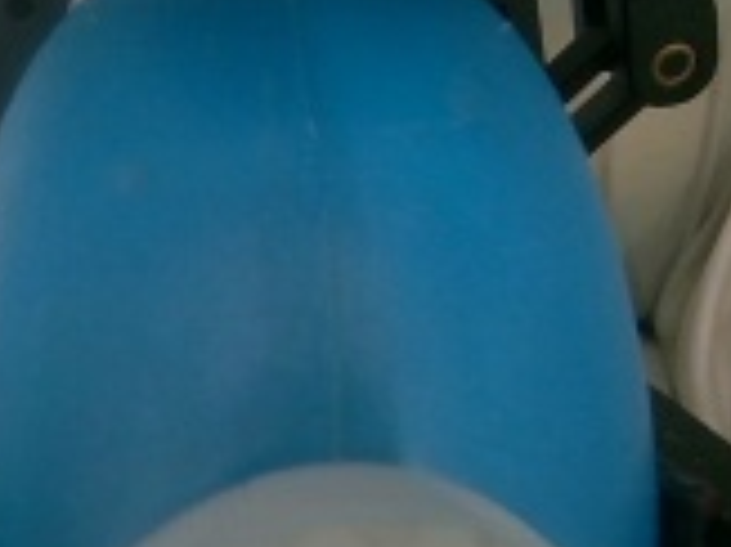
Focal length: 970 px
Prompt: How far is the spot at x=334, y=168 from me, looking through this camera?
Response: ~7.5 cm

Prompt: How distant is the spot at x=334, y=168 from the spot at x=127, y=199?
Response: ~1.6 cm

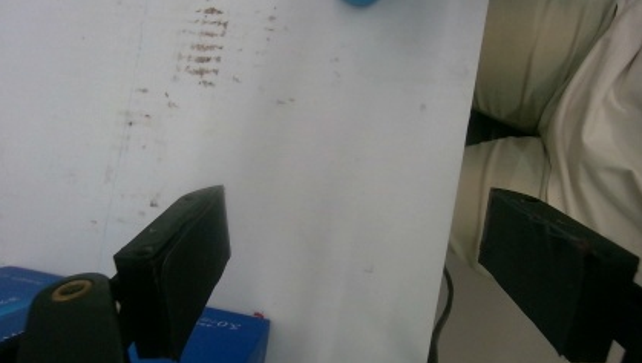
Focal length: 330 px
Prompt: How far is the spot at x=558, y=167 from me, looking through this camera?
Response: ~36.9 cm

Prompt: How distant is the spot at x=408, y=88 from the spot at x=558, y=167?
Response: ~21.6 cm

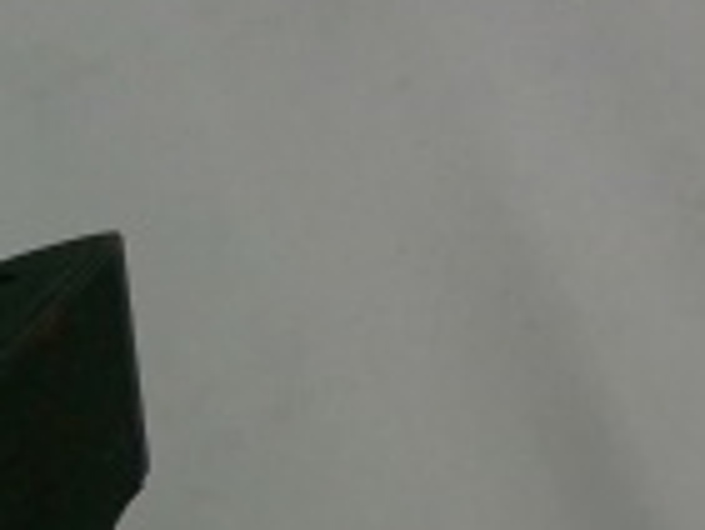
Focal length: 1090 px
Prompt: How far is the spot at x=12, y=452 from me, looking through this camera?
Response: ~8.0 cm

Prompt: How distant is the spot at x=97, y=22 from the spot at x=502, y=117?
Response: ~10.5 cm

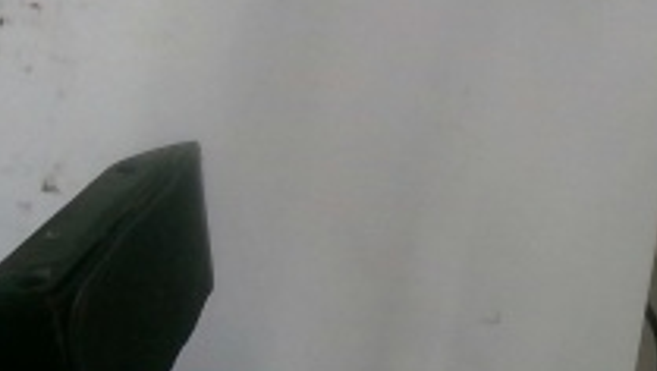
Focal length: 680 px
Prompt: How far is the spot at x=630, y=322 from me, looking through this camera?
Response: ~27.5 cm

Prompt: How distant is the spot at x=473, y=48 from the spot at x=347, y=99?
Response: ~5.8 cm

